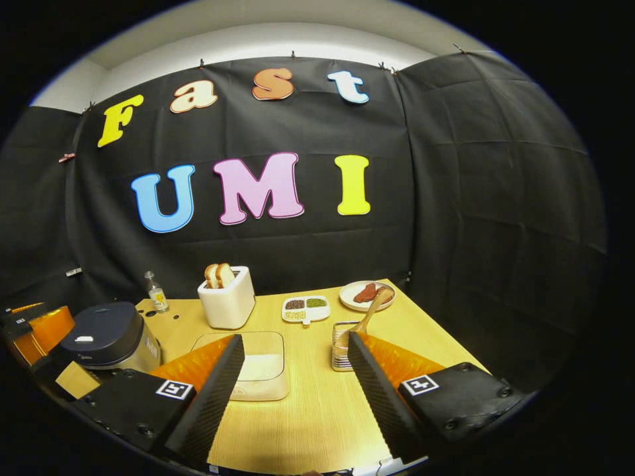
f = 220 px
Check whether the distance from the camera to pixel (376, 131) exceeds 30 in.
=> yes
In this picture, how far from the camera is pixel (221, 295)? No need to be exact.
=> 21 in
So how far away from us is pixel (331, 191) in this picture? No need to be exact.
=> 36 in
What depth does the camera see pixel (391, 124) at? No need to be exact.
=> 38 in
depth of pixel (277, 237)
No need to be exact.
=> 35 in
